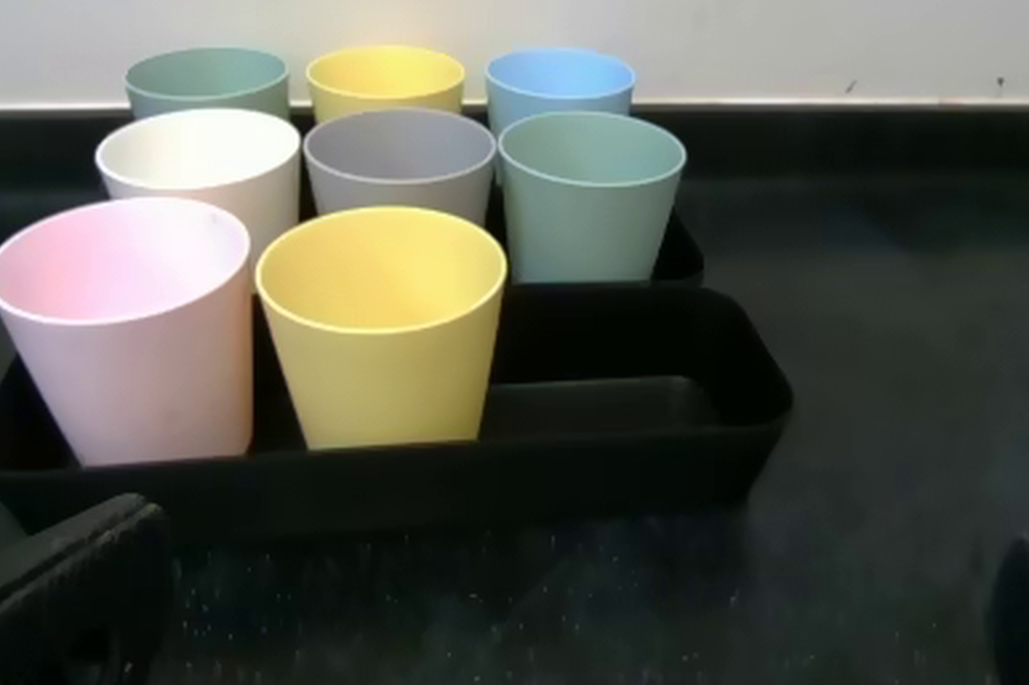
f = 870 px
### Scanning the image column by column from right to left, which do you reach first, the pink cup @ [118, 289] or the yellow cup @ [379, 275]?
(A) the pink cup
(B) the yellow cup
(B) the yellow cup

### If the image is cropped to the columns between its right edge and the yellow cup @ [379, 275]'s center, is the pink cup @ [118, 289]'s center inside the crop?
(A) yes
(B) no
(B) no

